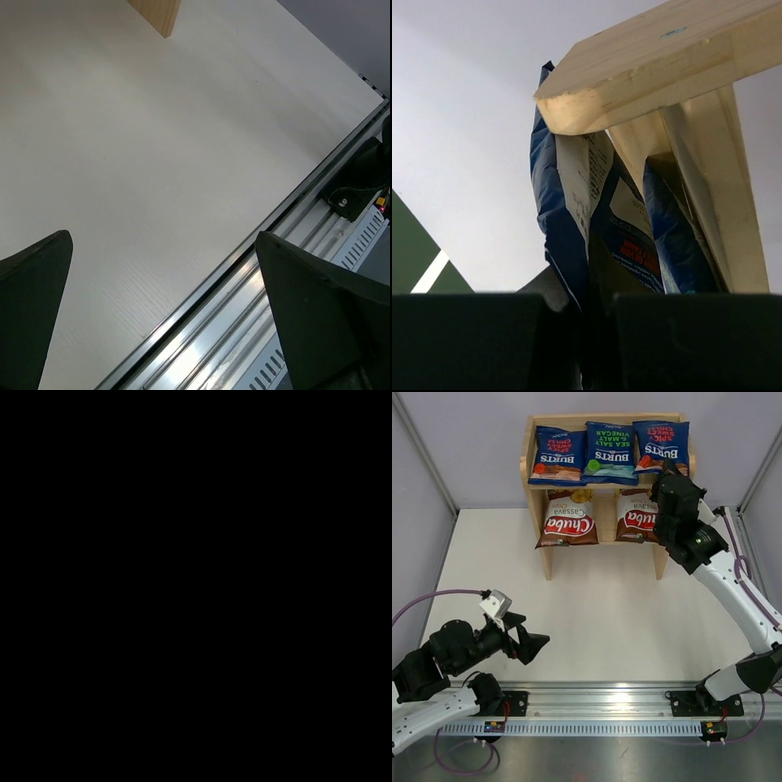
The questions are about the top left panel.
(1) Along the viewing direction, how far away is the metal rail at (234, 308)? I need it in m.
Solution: 0.410 metres from the camera.
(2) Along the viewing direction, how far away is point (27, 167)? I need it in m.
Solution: 0.397 metres from the camera.
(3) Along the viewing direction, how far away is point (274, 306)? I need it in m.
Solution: 0.130 metres from the camera.
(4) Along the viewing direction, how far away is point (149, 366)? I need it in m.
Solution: 0.352 metres from the camera.
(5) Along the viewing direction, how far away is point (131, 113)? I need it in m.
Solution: 0.482 metres from the camera.
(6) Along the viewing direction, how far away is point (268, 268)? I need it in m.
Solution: 0.136 metres from the camera.
